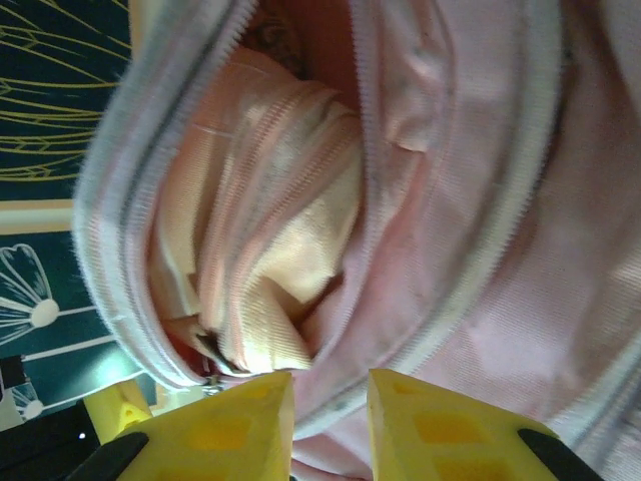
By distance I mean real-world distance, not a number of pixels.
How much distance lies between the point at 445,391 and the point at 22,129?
585 millimetres

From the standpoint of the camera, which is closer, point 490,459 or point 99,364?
point 490,459

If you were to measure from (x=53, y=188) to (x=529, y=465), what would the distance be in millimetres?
601

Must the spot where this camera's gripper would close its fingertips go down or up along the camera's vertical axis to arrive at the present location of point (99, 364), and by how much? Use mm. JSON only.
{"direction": "down", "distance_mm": 147}

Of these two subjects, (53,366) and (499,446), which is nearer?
(499,446)

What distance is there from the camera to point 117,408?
0.841ft

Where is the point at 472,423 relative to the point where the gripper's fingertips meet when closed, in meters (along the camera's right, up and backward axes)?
(0.024, 0.004, 0.026)

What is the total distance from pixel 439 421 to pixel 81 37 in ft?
1.958

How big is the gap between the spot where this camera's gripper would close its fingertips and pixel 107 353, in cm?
61.3

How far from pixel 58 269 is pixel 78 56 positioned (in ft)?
0.911

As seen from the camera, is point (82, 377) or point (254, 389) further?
point (82, 377)

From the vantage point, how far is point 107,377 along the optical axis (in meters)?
0.605

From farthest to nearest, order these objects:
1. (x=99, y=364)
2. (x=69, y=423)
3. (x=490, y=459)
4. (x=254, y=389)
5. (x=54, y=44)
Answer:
1. (x=99, y=364)
2. (x=54, y=44)
3. (x=69, y=423)
4. (x=254, y=389)
5. (x=490, y=459)

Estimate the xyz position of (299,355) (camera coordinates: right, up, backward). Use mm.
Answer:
(-8, -42, -149)

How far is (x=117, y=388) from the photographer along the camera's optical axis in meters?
0.256

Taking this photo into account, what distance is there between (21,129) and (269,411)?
56.8cm

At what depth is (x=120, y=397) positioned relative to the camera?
255 millimetres

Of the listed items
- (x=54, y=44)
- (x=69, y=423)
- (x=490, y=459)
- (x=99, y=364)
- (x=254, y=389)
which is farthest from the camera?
(x=99, y=364)

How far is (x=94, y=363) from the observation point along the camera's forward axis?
0.591 metres

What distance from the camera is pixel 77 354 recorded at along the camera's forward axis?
576mm

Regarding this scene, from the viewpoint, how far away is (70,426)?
283 mm

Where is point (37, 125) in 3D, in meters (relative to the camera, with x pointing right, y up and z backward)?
(-0.351, 0.148, -0.486)

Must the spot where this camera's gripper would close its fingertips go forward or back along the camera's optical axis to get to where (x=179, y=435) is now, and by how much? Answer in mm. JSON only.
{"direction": "back", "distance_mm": 28}

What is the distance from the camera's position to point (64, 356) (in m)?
0.567

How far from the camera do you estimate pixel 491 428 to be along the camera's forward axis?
0.063 meters

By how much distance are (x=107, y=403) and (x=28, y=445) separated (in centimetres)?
6.1

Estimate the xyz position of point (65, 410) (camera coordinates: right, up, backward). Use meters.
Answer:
(-0.188, -0.122, -0.289)
